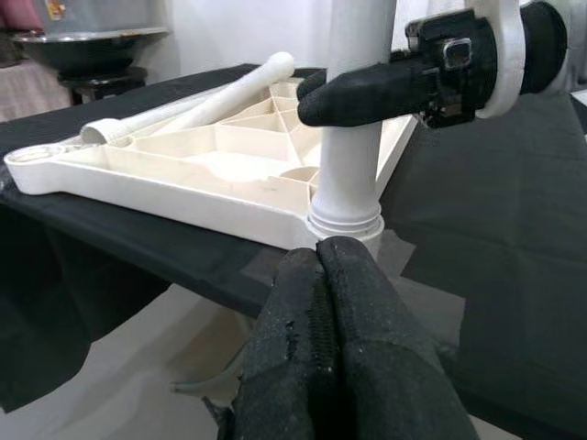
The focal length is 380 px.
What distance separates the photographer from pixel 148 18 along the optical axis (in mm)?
988

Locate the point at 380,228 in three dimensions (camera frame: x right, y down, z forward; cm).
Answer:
(5.4, 0.6, 23.4)

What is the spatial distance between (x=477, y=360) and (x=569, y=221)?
18.8 cm

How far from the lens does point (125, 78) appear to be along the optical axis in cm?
100.2

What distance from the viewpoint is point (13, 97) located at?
40.23 inches

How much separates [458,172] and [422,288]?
0.670 ft

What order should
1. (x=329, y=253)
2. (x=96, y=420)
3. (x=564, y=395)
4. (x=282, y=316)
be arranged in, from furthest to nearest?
1. (x=96, y=420)
2. (x=564, y=395)
3. (x=329, y=253)
4. (x=282, y=316)

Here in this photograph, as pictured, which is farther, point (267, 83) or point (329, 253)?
point (267, 83)

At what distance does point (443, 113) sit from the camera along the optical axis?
18.3 centimetres

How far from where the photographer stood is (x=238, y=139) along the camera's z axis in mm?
419

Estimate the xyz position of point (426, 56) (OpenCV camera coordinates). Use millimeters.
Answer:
(61, -76, 171)

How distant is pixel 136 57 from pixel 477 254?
3.570 feet

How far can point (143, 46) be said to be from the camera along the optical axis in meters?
1.02

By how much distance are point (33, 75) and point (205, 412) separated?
1.03 metres

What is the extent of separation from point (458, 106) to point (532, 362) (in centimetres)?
13.5

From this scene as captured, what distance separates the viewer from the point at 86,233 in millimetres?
308

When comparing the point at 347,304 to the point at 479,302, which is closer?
the point at 347,304

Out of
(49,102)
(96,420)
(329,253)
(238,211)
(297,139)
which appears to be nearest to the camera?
(329,253)

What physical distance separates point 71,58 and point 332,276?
108.1 cm

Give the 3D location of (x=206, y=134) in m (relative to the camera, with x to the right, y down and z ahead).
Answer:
(-0.100, -0.096, 0.418)

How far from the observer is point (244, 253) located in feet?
0.89

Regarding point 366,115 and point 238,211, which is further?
point 238,211

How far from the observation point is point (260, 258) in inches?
10.40
